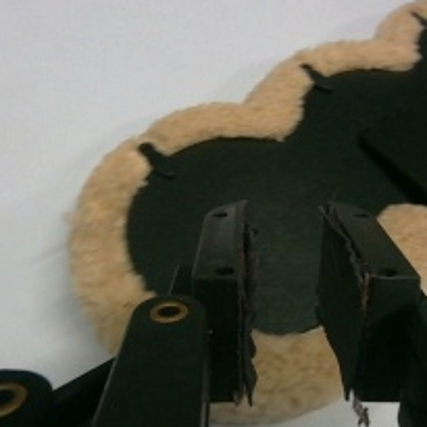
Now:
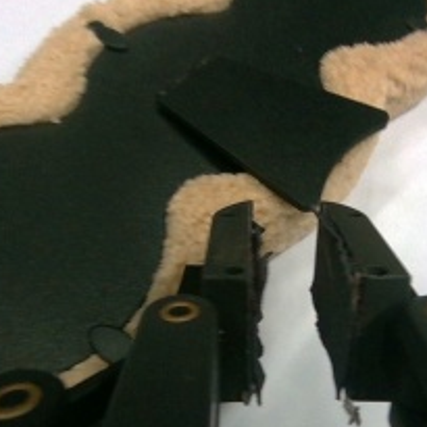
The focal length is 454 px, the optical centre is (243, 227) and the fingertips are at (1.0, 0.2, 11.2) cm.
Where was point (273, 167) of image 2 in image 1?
out of view
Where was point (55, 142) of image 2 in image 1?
[279, 156]
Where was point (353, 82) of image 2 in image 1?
out of view
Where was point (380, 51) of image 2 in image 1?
out of view
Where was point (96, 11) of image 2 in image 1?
[307, 57]
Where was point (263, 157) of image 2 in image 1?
out of view
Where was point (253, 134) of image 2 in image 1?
out of view
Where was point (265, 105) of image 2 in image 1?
out of view
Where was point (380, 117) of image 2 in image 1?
out of view
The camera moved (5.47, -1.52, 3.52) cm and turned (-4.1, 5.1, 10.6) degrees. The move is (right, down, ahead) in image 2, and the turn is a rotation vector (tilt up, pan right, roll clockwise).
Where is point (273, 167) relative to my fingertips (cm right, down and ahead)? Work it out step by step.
In image 1: out of view, so can't triangulate
Estimated depth ≈ 13.9 cm
Right of the camera = (x - centre x) × depth / focal length = (273 - 243) × 13.9 / 454 = 0.9 cm
Down from the camera = (y - centre y) × depth / focal length = (167 - 227) × 13.9 / 454 = -1.8 cm
From the fingertips = (right, down, depth) - fingertips = (0.9, -1.8, 13.9) - (1.0, 0.2, 11.2) = (-0.1, -2.0, 2.7) cm
Would the fingertips close on that exact spot? no
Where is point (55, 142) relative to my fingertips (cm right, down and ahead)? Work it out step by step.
In image 1: (279, 156)
Lens distortion: small
With the camera's turn undone = (279, 156) rotated by (4.1, -5.1, -10.6) degrees = (222, 121)
Parallax in x = 222 - 55 = 167 px
Pixels from centre = 222 - 243 = -21 px
Depth = (focal length × move right - pixels from centre × move ahead) / parallax = (454 × 5.47 - (-21) × 3.52) / 167 = (2483.38 - (-73.92)) / 167 = 2557.3 / 167 = 15.3 cm
Right of the camera = (x - centre x) × depth / focal length = (55 - 243) × 15.3 / 454 = -6.3 cm
Down from the camera = (y - centre y) × depth / focal length = (142 - 227) × 15.3 / 454 = -2.9 cm
From the fingertips = (right, down, depth) - fingertips = (-6.3, -2.9, 15.3) - (1.0, 0.2, 11.2) = (-7.3, -3.1, 4.1) cm
Would the fingertips close on that exact spot? no
